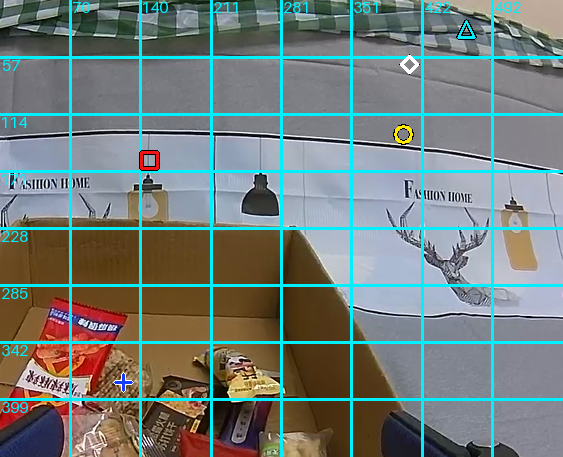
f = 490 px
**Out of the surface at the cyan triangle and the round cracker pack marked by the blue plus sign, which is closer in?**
the round cracker pack marked by the blue plus sign

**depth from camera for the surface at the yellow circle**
780 mm

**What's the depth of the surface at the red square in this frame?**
700 mm

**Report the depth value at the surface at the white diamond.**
777 mm

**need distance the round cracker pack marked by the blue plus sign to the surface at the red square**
427 mm

